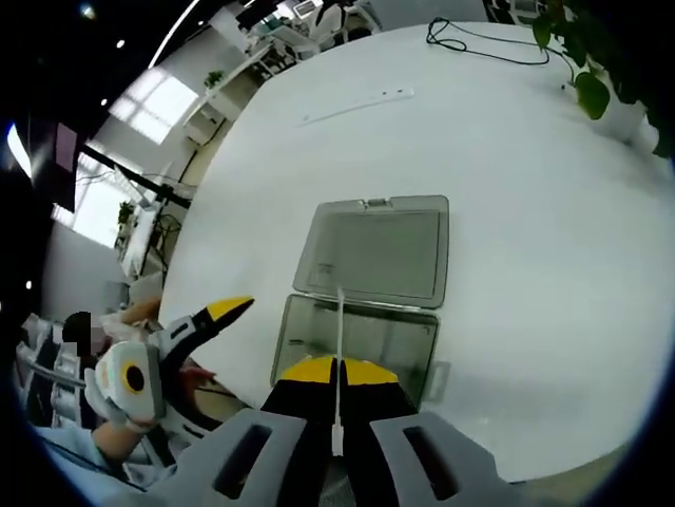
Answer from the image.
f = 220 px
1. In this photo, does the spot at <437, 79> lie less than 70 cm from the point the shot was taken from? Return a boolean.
true
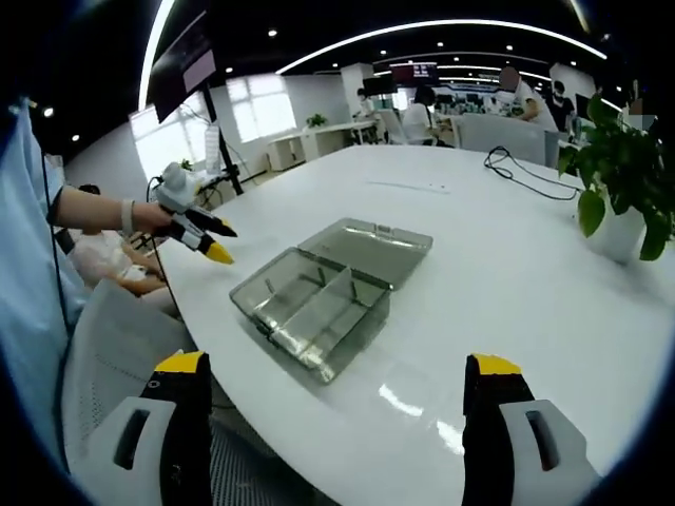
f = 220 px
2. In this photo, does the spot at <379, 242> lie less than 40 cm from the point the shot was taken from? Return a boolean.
true
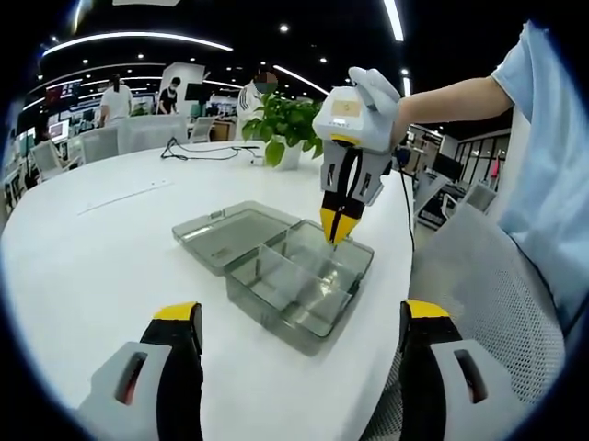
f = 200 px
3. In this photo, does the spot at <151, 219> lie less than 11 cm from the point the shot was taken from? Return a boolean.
false
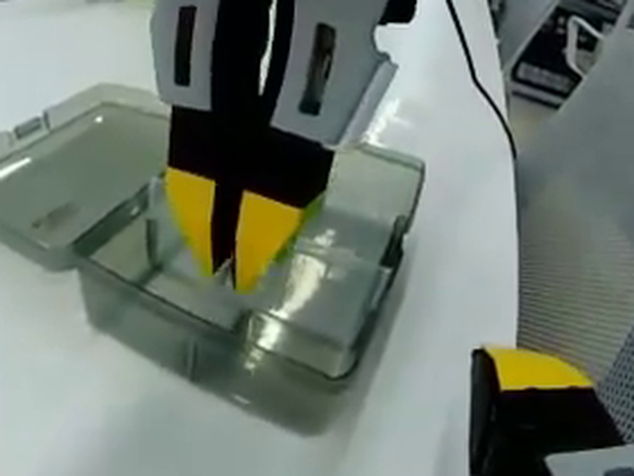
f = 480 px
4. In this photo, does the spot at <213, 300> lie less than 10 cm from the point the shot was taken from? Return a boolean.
false
